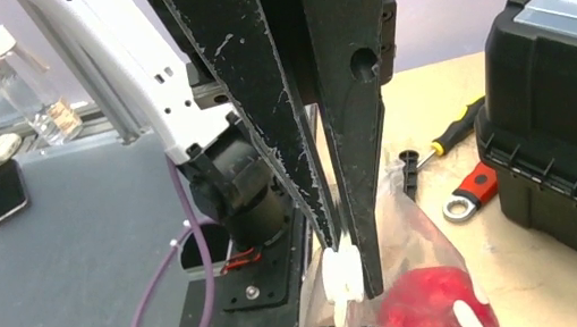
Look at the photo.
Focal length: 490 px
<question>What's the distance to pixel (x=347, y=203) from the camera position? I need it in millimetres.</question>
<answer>149 millimetres.</answer>
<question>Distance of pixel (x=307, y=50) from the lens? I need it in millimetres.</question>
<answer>130 millimetres.</answer>
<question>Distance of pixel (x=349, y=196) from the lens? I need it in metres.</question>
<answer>0.148 metres.</answer>
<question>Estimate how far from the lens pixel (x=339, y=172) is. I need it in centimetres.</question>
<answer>14.6 centimetres.</answer>
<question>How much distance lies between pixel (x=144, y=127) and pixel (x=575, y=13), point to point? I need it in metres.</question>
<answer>0.662 metres.</answer>
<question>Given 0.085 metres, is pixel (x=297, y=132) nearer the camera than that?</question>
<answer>No.</answer>
